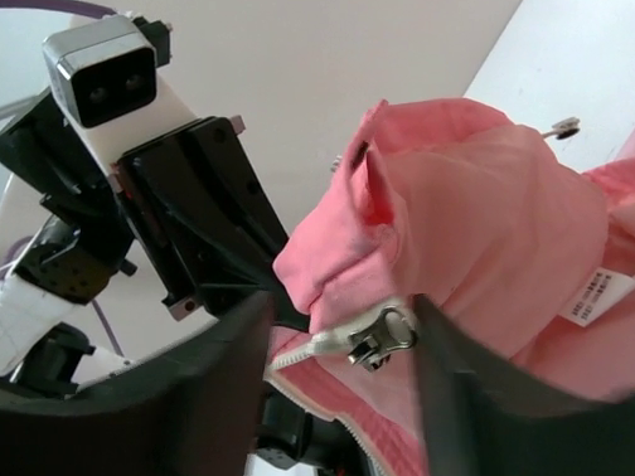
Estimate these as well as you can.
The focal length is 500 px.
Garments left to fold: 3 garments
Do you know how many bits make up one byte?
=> Eight bits
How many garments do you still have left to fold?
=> 3 garments
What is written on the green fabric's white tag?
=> The fabric with the white tag is pink, not green.
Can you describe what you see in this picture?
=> A robot arm with black and white parts is near a piece of pink fabric with a zipper, with blurry dark gripper fingers in the foreground and a pale surface behind.
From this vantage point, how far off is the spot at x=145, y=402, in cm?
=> ~6.9 cm.
